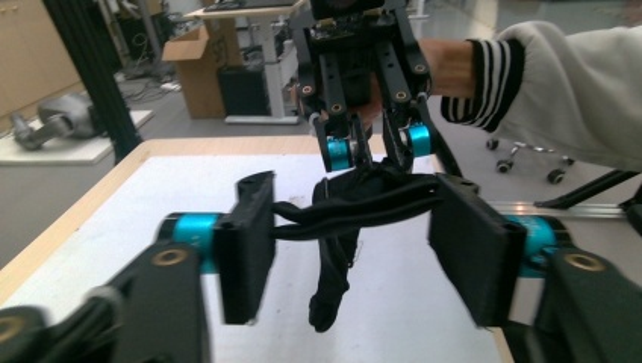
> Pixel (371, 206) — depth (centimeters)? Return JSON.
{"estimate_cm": 11.6}
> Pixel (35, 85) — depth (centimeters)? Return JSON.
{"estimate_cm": 247.9}
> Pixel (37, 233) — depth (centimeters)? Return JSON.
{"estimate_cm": 141.0}
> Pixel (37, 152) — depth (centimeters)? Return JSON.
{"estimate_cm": 194.6}
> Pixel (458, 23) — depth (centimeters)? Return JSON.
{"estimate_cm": 308.9}
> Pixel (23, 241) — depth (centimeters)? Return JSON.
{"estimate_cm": 137.3}
